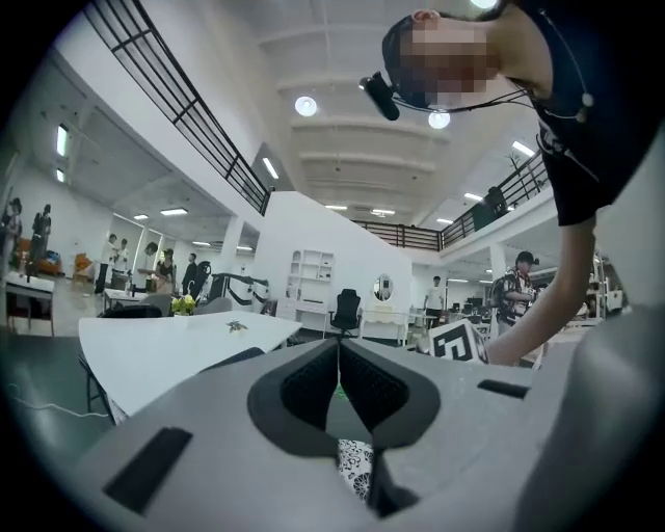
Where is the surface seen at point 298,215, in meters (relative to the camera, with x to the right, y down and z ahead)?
(-0.873, -1.212, 3.763)

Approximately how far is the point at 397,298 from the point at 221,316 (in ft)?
10.906

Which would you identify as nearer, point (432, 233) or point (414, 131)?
point (414, 131)

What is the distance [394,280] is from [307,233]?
2308 millimetres

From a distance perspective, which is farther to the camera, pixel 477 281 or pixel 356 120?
pixel 477 281

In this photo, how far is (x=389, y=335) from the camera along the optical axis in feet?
10.203

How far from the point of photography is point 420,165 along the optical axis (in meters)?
4.902

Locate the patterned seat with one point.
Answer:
(352, 461)

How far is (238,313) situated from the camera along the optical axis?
3.522 ft

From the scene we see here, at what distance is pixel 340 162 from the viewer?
5.461 meters

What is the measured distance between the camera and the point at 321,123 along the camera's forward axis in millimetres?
3962

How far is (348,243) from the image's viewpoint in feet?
11.689

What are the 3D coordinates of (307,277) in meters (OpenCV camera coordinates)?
(-0.576, 0.307, 3.342)

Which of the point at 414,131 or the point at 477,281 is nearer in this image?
the point at 414,131

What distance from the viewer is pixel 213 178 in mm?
2100

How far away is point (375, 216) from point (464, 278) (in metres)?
5.665

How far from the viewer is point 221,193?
2.381 metres

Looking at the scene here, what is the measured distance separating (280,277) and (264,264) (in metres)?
0.545
